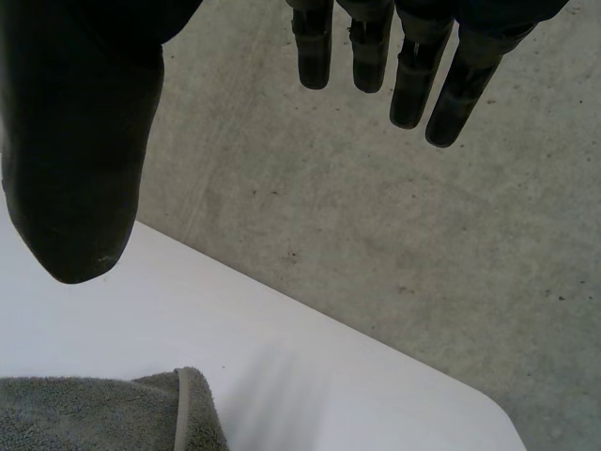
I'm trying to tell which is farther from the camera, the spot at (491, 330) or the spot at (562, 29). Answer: spot at (491, 330)
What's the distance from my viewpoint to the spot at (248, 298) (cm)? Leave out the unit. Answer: 62.9
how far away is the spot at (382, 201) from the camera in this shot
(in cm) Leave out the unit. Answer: 63.4
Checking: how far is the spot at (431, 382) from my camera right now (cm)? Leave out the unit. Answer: 61.4
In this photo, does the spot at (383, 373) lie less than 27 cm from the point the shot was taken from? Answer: no
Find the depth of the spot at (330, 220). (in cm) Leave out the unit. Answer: 65.8
